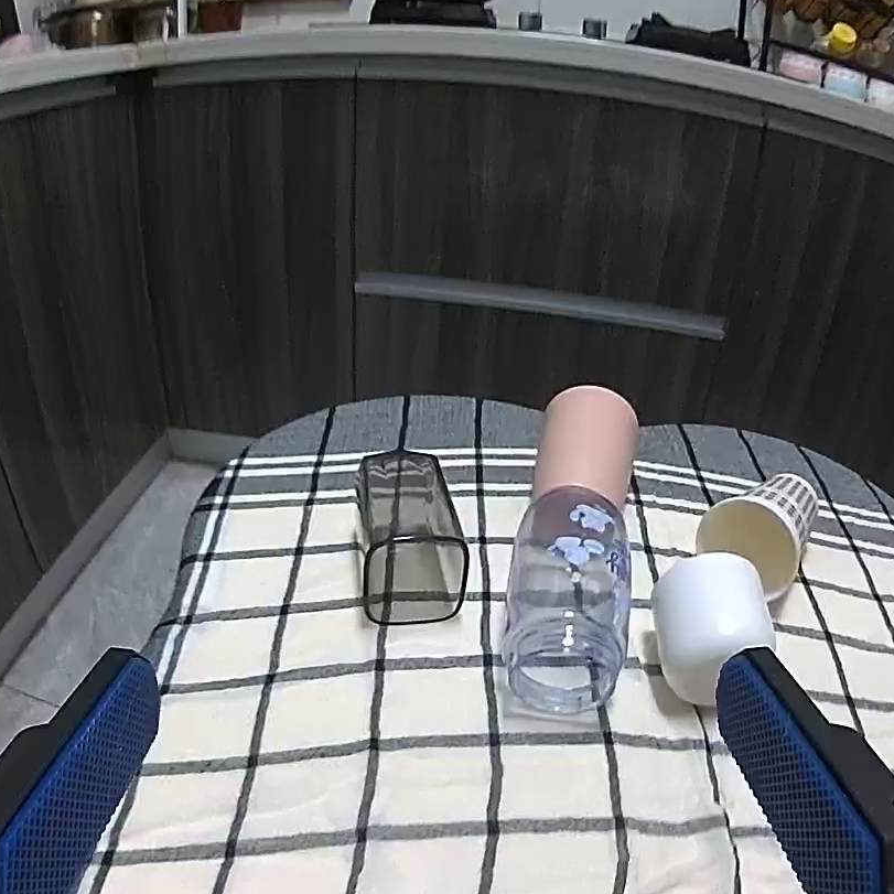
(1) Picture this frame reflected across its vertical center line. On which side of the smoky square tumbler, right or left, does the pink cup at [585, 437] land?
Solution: Left.
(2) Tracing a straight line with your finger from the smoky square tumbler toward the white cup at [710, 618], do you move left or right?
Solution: Right.
